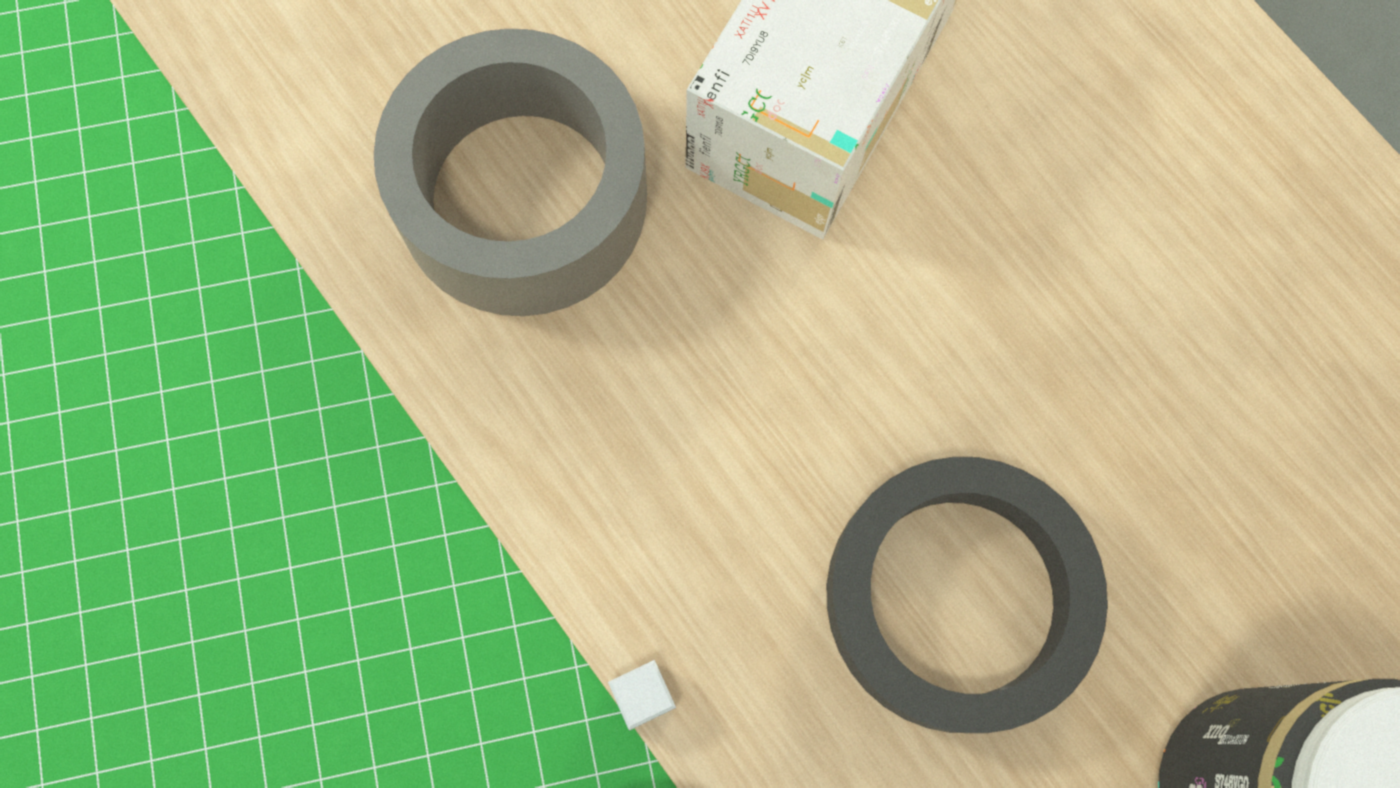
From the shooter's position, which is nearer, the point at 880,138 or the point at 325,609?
the point at 325,609

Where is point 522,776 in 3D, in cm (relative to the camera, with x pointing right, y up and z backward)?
(-6.8, -14.7, -50.8)

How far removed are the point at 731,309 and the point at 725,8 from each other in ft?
0.460

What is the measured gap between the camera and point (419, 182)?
1.736 ft

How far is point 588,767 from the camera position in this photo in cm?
50.9

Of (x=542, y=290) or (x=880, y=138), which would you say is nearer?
(x=542, y=290)

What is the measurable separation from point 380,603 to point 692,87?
9.23 inches

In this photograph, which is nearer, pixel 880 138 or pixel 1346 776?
pixel 1346 776

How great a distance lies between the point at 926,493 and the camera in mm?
513

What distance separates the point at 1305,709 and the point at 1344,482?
0.158 meters

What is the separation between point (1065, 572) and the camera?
1.665 ft

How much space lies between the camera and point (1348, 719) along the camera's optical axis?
39.6 cm

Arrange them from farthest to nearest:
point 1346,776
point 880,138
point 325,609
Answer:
1. point 880,138
2. point 325,609
3. point 1346,776

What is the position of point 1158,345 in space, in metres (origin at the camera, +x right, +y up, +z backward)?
(0.192, 0.020, -0.554)

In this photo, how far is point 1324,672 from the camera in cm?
52.2

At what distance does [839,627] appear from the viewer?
499 mm

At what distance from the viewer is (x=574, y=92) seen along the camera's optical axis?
0.535 metres

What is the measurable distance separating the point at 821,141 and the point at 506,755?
26.3 centimetres

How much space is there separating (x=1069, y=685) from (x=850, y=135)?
22.1cm

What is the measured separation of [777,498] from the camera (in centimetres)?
53.5

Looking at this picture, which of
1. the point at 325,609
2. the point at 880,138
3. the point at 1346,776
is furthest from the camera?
the point at 880,138

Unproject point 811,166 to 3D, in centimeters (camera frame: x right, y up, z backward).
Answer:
(4.2, 8.6, -50.4)

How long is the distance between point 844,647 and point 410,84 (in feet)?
0.909
